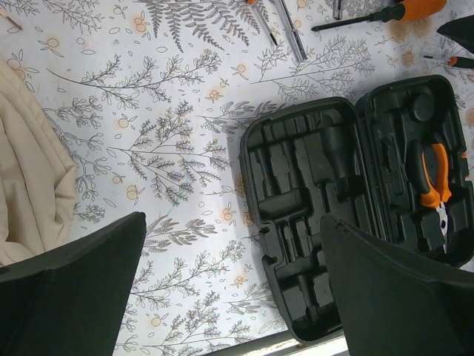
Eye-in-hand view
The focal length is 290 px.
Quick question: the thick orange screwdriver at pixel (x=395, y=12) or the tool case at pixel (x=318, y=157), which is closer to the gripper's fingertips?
The tool case.
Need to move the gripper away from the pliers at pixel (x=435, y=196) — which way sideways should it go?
Left.
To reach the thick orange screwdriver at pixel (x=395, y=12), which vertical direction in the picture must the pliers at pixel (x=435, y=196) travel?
Up.
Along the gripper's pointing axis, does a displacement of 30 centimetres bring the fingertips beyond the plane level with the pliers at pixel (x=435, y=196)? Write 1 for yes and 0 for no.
1
